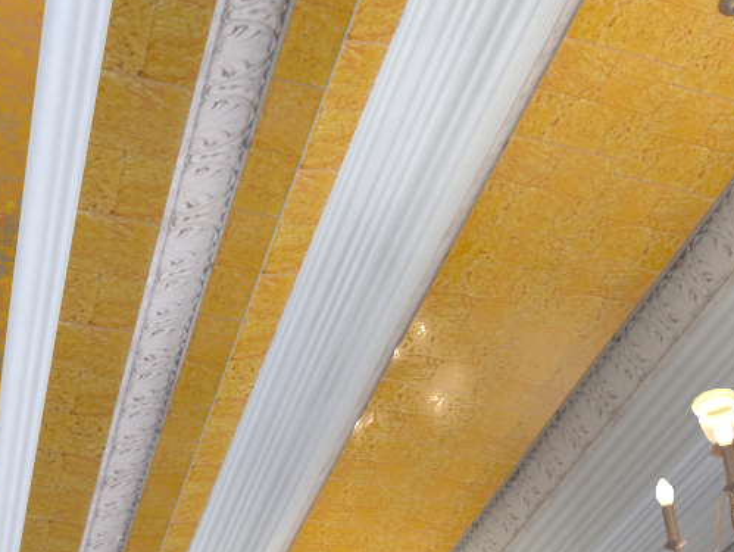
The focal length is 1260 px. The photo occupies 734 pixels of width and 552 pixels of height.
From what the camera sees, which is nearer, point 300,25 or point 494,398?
point 300,25

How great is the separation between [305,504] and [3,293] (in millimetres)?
3787

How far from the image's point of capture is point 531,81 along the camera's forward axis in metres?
4.28

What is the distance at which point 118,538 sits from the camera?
456 centimetres

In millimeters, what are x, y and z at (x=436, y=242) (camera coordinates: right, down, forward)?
(250, -115, 4605)

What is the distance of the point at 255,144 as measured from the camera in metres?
3.17

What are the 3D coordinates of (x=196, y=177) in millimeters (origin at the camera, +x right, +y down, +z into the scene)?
(-404, -225, 3154)

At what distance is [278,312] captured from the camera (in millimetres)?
3997

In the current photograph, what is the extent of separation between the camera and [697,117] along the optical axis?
14.9 feet

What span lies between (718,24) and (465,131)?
1.00 m

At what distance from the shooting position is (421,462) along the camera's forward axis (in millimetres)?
6238

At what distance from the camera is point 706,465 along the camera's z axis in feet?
17.8

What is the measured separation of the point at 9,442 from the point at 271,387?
6.22 feet

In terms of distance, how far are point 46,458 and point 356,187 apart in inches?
50.6

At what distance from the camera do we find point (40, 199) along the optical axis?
2.39 meters

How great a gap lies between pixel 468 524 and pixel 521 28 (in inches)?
146

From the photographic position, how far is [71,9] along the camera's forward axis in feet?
6.86

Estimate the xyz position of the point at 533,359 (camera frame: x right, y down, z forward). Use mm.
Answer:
(740, 371, 5615)

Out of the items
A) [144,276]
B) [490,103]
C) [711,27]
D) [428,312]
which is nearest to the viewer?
[144,276]

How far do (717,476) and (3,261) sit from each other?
3.85 metres

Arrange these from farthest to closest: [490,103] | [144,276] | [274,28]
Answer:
[490,103] → [144,276] → [274,28]

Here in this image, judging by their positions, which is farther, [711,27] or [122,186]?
[711,27]

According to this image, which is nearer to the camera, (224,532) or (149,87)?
(149,87)
